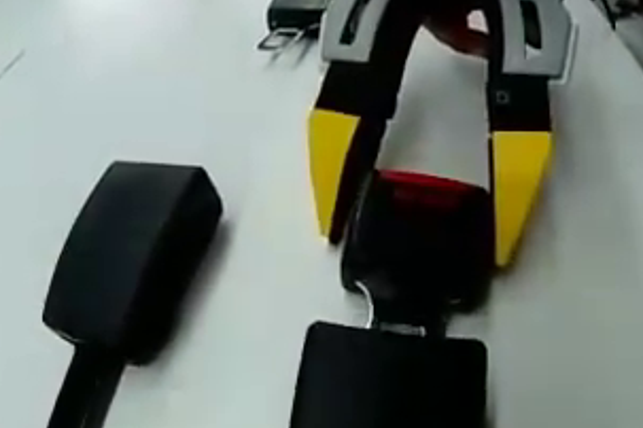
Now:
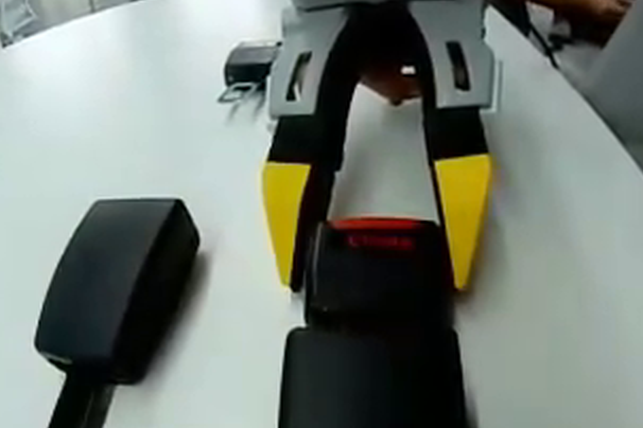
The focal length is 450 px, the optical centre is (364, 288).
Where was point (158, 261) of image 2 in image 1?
[173, 235]
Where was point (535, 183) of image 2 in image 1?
[595, 171]
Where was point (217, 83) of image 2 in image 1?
[260, 27]
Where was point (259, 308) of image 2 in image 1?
[283, 278]
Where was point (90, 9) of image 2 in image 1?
out of view
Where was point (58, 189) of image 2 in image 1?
[83, 134]
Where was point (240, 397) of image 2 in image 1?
[254, 388]
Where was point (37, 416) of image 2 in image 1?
[46, 385]
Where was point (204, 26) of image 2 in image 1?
out of view
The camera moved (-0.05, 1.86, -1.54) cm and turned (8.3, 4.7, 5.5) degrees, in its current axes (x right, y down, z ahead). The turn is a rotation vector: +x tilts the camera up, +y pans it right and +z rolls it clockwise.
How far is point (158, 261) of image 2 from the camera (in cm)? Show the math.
In image 1: (173, 235)
Lens distortion: too large to triangulate
Depth ≈ 15.3 cm
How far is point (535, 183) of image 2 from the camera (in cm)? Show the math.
In image 1: (595, 171)
Lens distortion: too large to triangulate
Depth ≈ 22.1 cm
